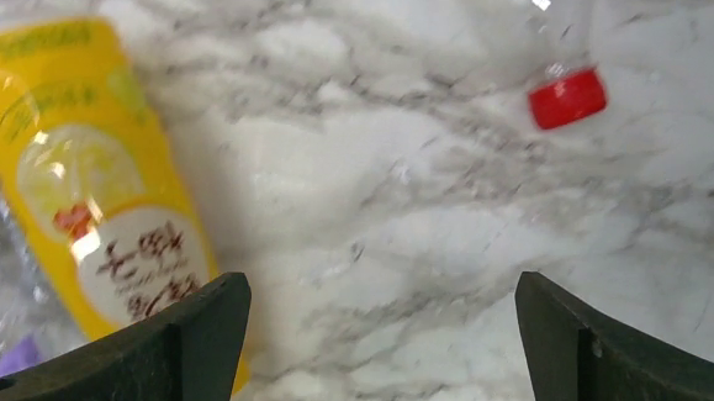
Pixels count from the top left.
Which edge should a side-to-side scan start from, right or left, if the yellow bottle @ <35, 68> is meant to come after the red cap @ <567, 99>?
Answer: right
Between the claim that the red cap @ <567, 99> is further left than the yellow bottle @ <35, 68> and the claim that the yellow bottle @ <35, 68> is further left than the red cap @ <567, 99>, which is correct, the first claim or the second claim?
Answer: the second claim
